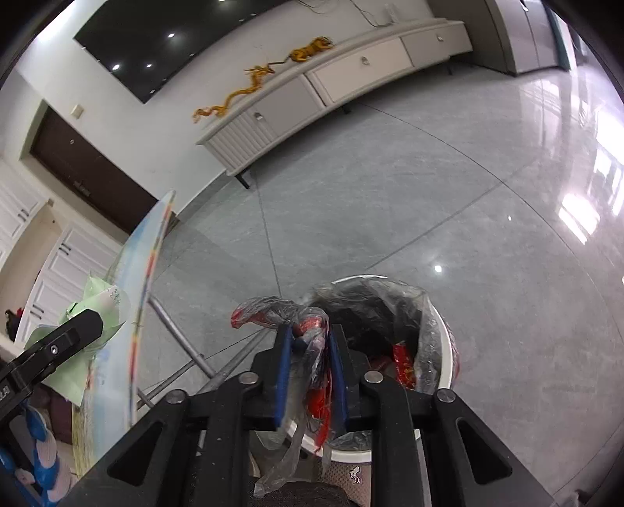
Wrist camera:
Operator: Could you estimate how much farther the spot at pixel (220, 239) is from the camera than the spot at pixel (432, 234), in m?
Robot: 0.580 metres
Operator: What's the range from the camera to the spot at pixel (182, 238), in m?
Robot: 1.490 metres
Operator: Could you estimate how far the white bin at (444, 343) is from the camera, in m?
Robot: 0.228 metres
